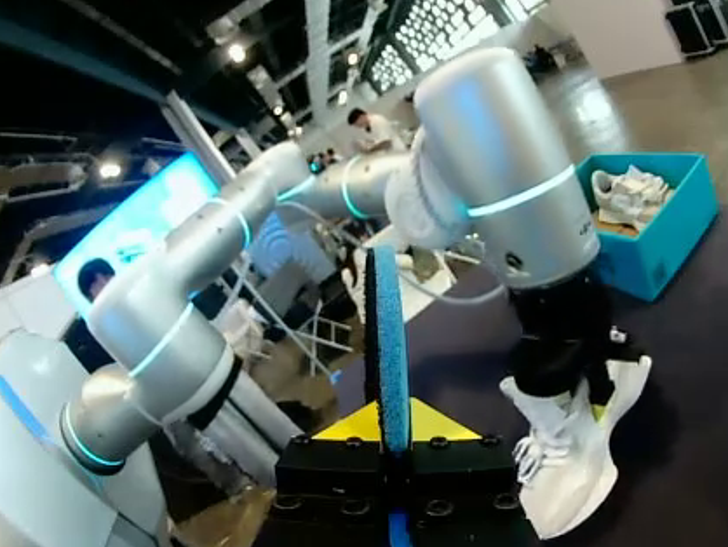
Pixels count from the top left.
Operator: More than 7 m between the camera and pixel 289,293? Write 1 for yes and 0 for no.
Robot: 0
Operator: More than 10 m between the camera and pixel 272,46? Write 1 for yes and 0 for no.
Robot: 0
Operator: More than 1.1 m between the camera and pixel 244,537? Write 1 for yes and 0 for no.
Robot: 1
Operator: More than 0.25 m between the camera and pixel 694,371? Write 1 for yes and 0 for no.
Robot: 1
